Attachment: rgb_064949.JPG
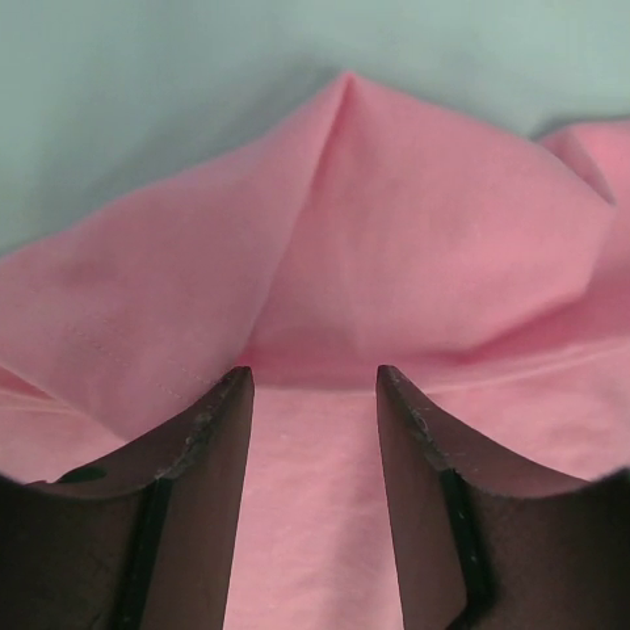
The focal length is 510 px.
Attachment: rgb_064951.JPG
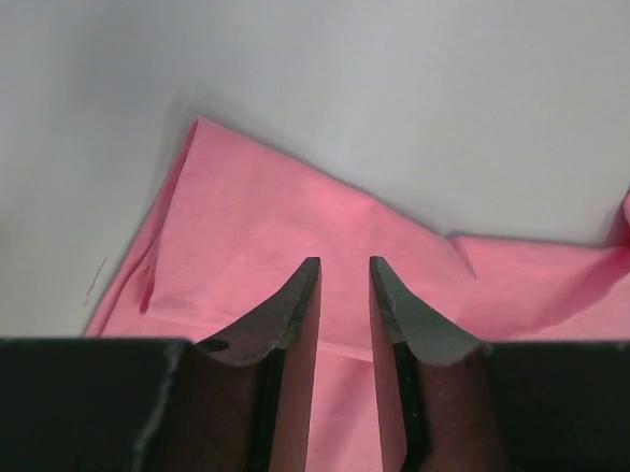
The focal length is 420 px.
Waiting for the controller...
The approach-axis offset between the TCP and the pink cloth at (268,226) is 6 centimetres.
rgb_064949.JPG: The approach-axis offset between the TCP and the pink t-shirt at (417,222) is 4 centimetres.
